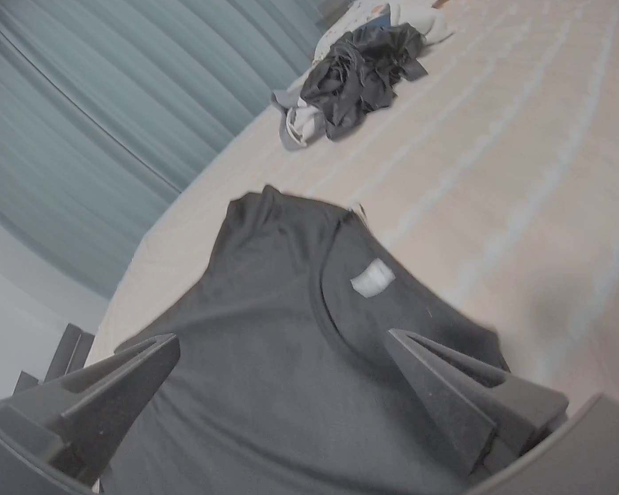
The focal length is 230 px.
Relative to the camera, is the spot at column 221, row 306 nearer than the spot at column 193, row 178? Write 1 for yes and 0 for no.

1

Tell me how far into the scene the spot at column 153, row 228 sits, measured from the camera. (in centimeters) No need to be exact.

121 centimeters

Work out how far the spot at column 317, row 13 is from the camera's viewpoint. (in centimeters) No need to be exact.

106 centimeters

So how far away from us is the spot at column 179, row 31 in this picture? (in centimeters) No need to be exact.

86 centimeters

How far into the scene is the spot at column 273, row 74, counting from the camera? (in centimeters) No need to be exact.

122 centimeters

Compute the depth of the spot at column 244, row 57 in camera coordinates. (in centimeters) No need to be exact.

110 centimeters

